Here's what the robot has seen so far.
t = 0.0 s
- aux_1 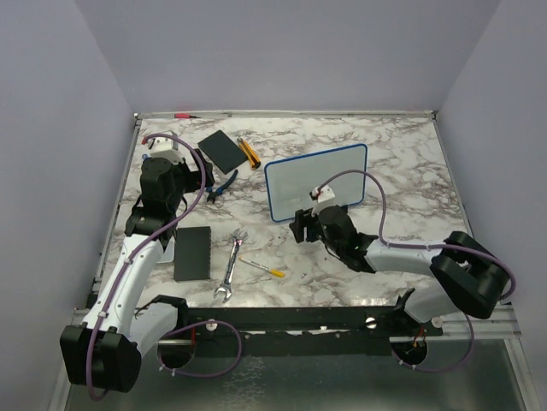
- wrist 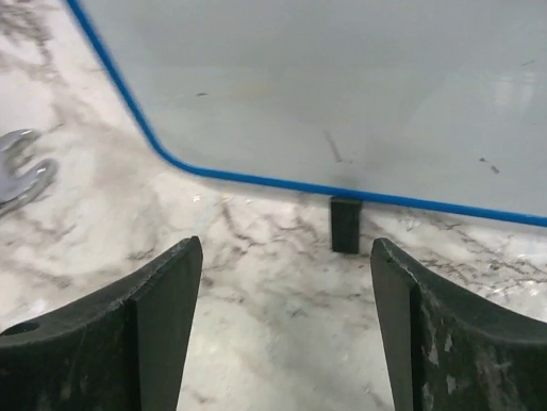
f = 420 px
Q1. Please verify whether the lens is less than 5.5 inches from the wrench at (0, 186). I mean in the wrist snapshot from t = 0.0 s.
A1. No

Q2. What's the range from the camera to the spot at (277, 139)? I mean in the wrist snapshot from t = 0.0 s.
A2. 6.6 inches from the camera.

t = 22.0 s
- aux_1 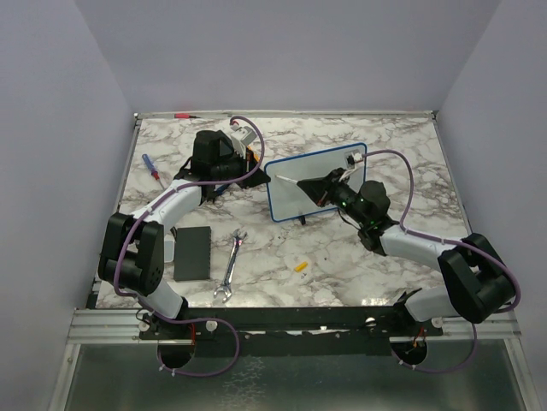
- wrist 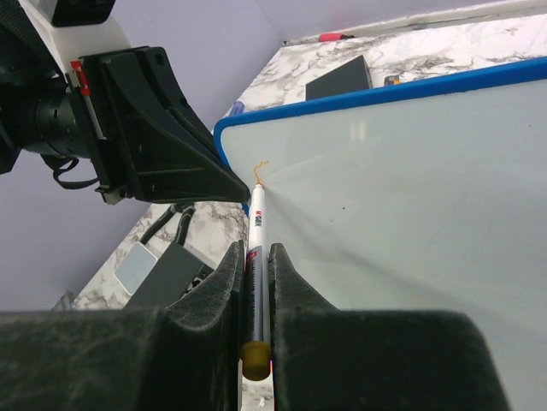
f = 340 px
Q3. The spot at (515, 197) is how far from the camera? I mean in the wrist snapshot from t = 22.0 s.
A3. It's roughly 5.1 inches from the lens.

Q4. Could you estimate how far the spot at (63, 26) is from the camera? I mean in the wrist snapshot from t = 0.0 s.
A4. Looks like 10.7 inches.

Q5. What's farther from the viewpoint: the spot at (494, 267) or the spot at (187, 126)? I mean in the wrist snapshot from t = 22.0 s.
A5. The more distant is the spot at (187, 126).

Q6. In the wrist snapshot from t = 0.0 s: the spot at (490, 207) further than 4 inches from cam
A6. Yes

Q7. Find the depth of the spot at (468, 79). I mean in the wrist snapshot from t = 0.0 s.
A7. Somewhere near 4.6 inches.

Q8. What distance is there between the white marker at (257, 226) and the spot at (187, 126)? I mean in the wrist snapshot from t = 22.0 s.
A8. I'd say 4.3 inches.

